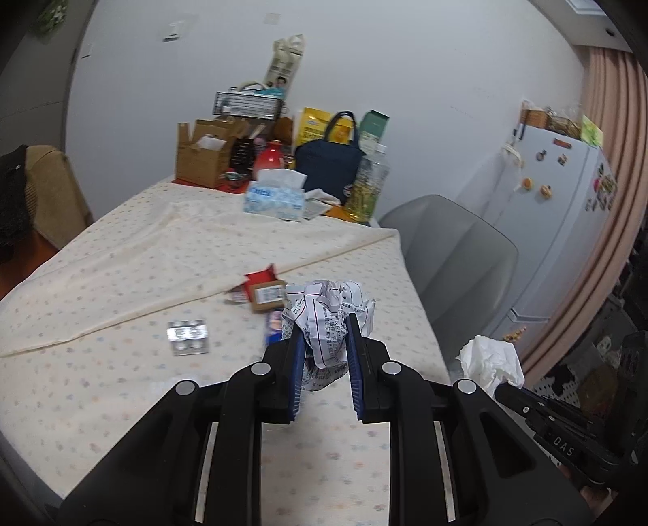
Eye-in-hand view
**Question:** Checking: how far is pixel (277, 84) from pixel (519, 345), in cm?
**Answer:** 173.0 centimetres

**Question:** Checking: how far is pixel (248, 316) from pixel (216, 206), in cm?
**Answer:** 32.9 centimetres

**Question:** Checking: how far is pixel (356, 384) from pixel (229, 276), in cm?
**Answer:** 30.3 centimetres

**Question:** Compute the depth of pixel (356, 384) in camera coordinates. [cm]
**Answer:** 7.8 centimetres

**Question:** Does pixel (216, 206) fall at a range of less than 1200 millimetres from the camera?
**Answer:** yes

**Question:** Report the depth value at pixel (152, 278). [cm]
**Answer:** 29.8 centimetres

